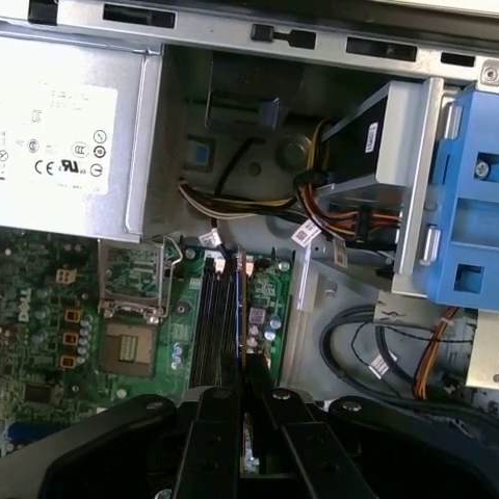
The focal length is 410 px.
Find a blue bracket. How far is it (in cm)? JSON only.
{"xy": [489, 172], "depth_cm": 16.1}
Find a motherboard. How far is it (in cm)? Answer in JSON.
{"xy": [96, 322], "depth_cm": 31.7}
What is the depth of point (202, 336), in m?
0.31
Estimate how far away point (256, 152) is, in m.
0.31
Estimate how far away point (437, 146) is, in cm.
16.2
